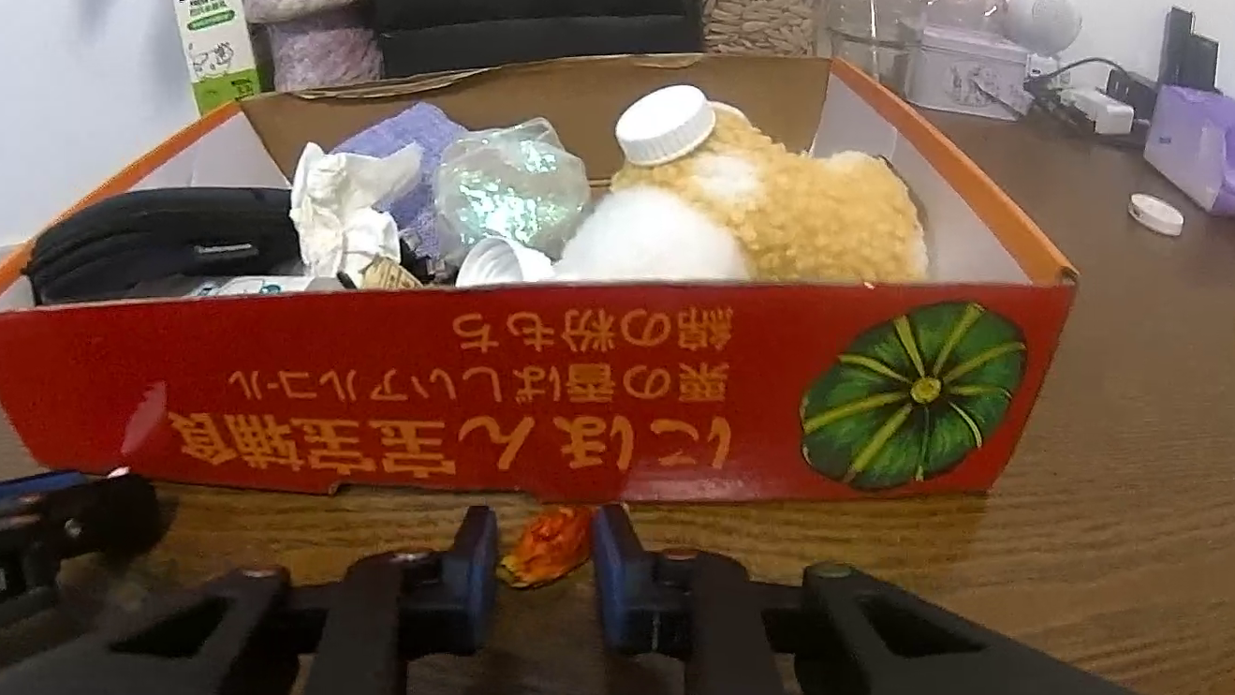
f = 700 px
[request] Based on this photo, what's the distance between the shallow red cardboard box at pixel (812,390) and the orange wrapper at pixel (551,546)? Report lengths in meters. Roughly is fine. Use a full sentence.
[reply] Going straight from the shallow red cardboard box at pixel (812,390) to the orange wrapper at pixel (551,546) covers 0.07 m.
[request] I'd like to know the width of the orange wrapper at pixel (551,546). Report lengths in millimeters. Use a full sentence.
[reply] The span of the orange wrapper at pixel (551,546) from edge to edge is 17 mm.
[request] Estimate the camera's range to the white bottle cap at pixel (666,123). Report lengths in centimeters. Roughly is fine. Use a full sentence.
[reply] The camera sees the white bottle cap at pixel (666,123) at a depth of 19 cm.
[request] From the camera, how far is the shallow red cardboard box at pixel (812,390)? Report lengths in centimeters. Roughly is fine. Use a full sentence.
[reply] In camera coordinates, the shallow red cardboard box at pixel (812,390) has a depth of 15 cm.
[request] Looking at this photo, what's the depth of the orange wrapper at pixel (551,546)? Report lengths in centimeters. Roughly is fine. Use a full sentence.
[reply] The orange wrapper at pixel (551,546) appears at a camera distance of 17 cm.
